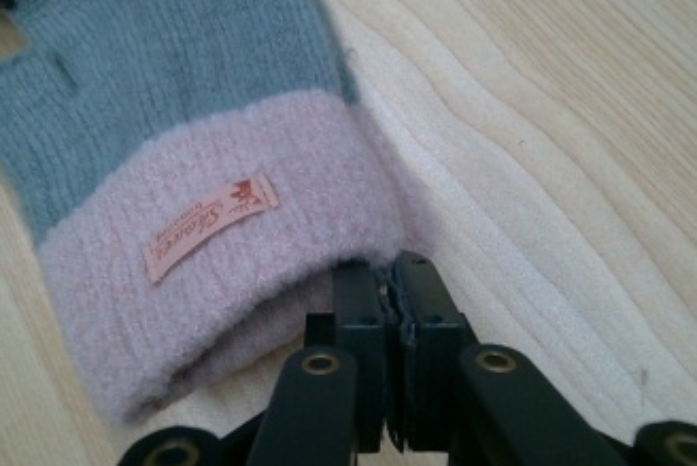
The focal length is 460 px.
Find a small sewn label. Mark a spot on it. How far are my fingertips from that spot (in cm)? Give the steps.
Where the fingertips would meet: pixel (375, 290), depth ~ 11.2 cm
Small sewn label: pixel (247, 196), depth ~ 10.9 cm
Ahead = object depth - fingertip depth = 10.9 - 11.2 = -0.3 cm
Right of the fingertips ~ -3.0 cm
Down from the fingertips ~ -2.2 cm
Distance = sqrt(ahead**2 + right**2 + down**2) = sqrt((-0.3)**2 + (-3.0)**2 + (-2.2)**2) = 3.7 cm
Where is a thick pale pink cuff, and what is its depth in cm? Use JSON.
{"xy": [160, 337], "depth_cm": 10.3}
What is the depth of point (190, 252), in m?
0.106
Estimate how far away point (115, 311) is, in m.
0.107
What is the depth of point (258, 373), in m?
0.129
